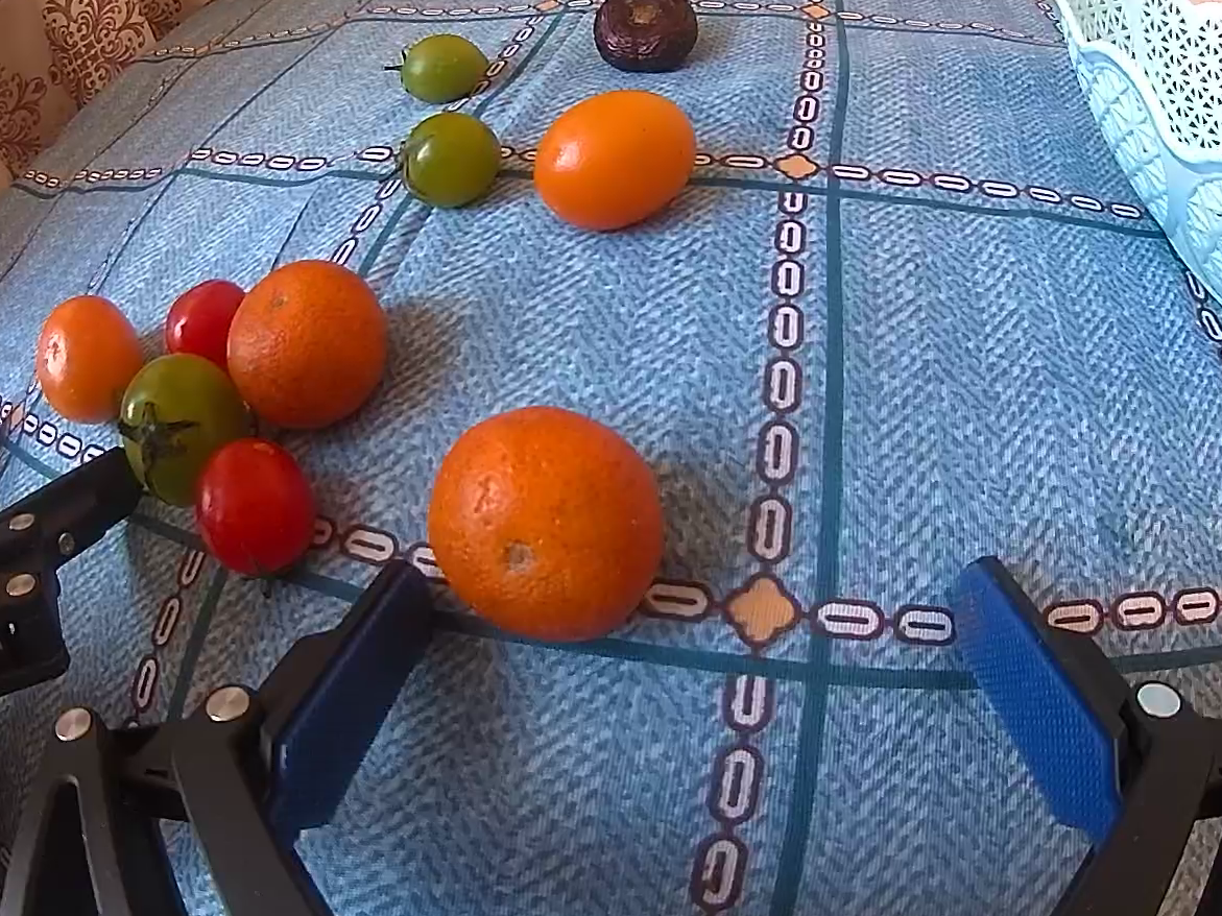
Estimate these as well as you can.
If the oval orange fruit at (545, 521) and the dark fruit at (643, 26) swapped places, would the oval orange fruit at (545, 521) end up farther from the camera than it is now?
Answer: yes
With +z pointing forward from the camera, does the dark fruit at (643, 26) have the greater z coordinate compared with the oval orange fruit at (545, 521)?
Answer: yes
